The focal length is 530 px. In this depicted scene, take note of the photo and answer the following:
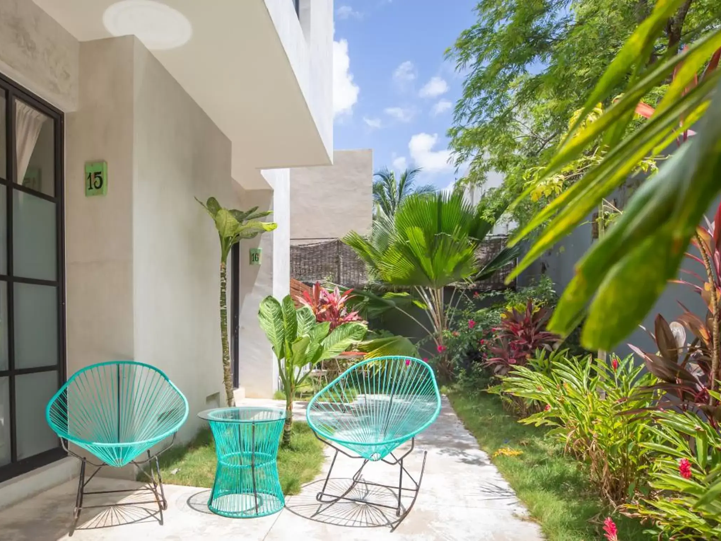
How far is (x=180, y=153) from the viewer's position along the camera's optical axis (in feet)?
12.9

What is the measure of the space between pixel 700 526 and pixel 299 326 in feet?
8.51

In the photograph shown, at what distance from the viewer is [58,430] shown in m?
2.48

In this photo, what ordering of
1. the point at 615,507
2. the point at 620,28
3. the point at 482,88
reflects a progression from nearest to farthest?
1. the point at 615,507
2. the point at 620,28
3. the point at 482,88

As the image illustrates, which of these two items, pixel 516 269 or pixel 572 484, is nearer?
pixel 516 269

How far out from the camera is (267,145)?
5.49 meters

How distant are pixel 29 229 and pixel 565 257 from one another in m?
6.00

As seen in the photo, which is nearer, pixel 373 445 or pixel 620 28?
pixel 373 445

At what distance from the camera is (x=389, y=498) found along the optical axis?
3108 mm

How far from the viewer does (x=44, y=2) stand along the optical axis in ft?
9.16

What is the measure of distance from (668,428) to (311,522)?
168cm

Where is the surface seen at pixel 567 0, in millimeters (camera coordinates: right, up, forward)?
(1692, 2238, 4672)

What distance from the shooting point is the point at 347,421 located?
150 inches

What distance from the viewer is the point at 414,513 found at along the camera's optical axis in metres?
2.86

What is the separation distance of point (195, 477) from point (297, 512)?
0.79m

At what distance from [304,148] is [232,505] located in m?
3.81

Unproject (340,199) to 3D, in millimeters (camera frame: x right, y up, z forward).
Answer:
(-535, 1774, 13333)

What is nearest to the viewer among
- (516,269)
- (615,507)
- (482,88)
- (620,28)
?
(516,269)

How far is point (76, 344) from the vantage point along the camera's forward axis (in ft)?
10.4

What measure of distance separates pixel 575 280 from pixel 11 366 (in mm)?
3203

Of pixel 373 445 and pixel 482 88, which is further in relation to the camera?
pixel 482 88

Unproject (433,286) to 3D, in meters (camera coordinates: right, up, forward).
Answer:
(0.85, -0.20, 6.57)

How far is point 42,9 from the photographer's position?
2.86 metres
